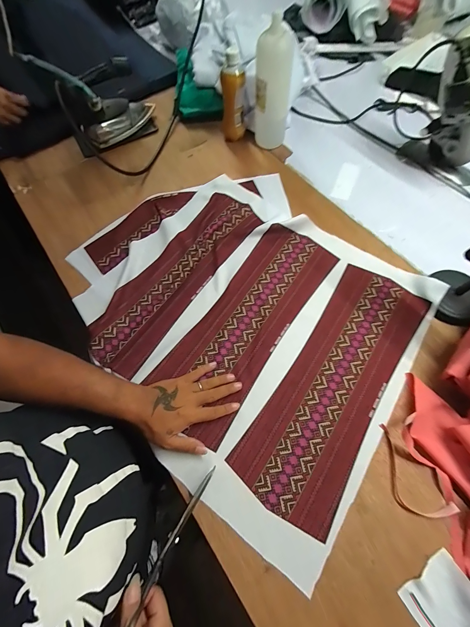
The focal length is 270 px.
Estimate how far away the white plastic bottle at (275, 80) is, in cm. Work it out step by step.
Edge pixels: (278, 11), (268, 149)
True size ~ 32.9 cm
Size in pixels = sqrt((278 - 268)**2 + (149 - 11)**2) = 138 px
Depth = focal length * true size / size in pixels = 270 * 32.9 / 138 = 64.4 cm
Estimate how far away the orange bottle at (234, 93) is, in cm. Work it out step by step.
Edge pixels: (233, 45), (232, 142)
True size ~ 24.0 cm
Size in pixels = sqrt((233 - 232)**2 + (142 - 45)**2) = 97 px
Depth = focal length * true size / size in pixels = 270 * 24.0 / 97 = 66.8 cm
